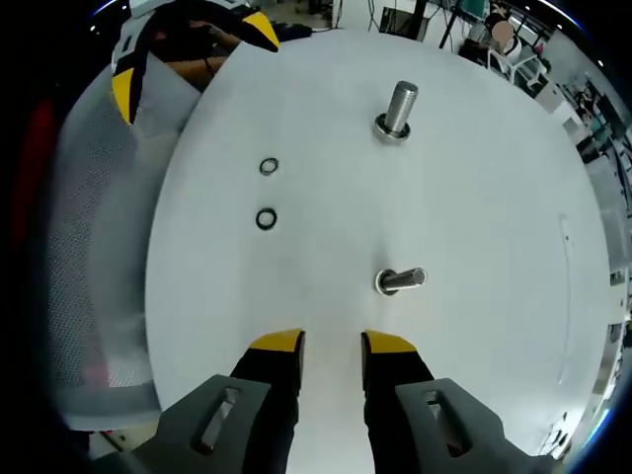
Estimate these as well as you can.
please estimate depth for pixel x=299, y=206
Approximately 0.166 m.
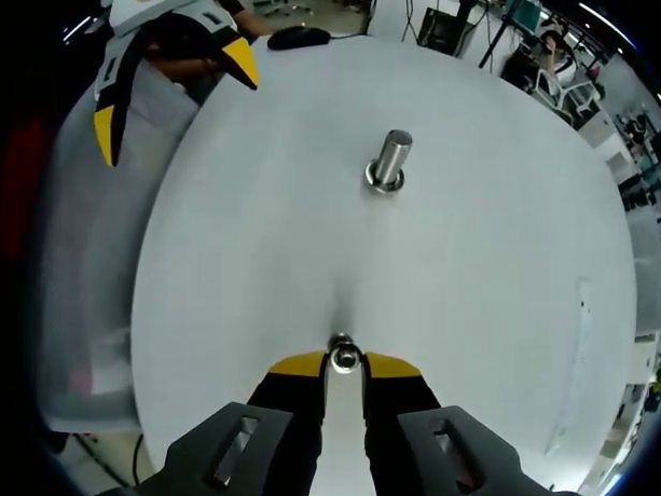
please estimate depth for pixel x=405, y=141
Approximately 0.140 m.
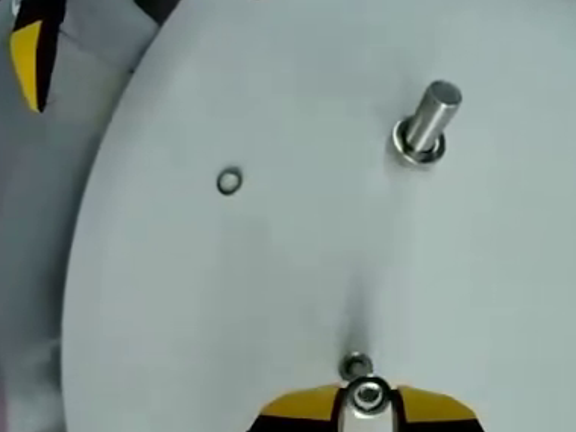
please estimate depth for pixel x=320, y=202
Approximately 0.198 m.
